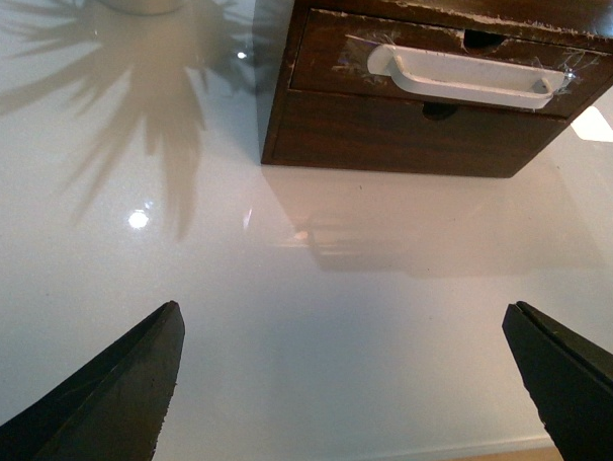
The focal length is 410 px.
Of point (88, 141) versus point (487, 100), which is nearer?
point (487, 100)

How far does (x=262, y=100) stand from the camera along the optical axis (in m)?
0.458

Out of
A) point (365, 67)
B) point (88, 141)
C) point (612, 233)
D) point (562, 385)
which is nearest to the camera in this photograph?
point (562, 385)

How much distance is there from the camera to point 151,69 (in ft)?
1.689

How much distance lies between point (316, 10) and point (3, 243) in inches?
13.39

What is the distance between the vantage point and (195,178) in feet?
1.456

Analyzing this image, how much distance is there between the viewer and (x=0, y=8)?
0.512 meters

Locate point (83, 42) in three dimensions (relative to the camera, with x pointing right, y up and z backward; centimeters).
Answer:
(-28.9, 24.3, -51.4)

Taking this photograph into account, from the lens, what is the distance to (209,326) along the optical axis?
36.6cm

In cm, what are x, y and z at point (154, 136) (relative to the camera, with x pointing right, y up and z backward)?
(-17.5, 10.8, -46.1)

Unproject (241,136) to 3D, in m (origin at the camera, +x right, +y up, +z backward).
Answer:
(-0.079, 0.114, -0.489)

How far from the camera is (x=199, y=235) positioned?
410 mm

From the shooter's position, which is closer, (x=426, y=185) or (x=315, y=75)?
(x=315, y=75)

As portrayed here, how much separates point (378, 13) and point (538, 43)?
0.157 m

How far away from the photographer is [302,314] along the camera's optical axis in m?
0.394

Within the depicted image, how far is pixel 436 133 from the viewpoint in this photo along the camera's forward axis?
0.446 metres

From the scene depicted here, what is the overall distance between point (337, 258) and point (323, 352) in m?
0.103

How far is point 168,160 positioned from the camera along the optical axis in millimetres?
447

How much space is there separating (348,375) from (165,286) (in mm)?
189

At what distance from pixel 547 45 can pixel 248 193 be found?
1.050ft

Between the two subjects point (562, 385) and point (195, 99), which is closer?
point (562, 385)

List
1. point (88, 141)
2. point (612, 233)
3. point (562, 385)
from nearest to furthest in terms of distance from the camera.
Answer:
1. point (562, 385)
2. point (88, 141)
3. point (612, 233)

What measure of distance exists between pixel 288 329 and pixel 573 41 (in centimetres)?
36.9
